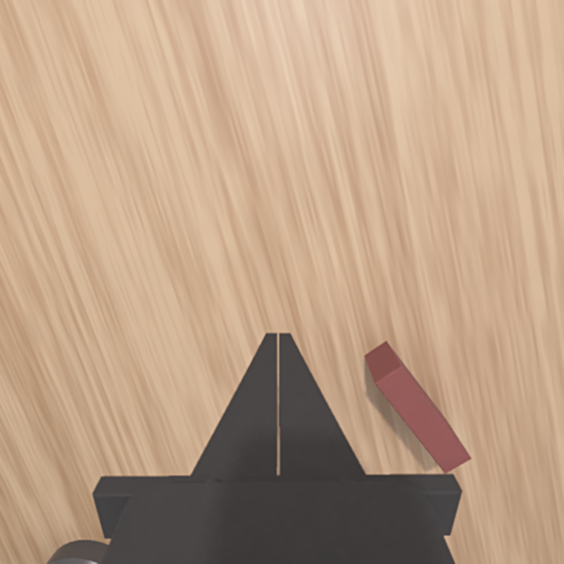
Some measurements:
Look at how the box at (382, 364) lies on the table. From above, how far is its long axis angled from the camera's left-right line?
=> 52 degrees
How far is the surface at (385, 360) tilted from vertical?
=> 0 degrees
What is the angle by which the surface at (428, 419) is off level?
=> 0 degrees
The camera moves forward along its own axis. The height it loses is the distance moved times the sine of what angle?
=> 78 degrees
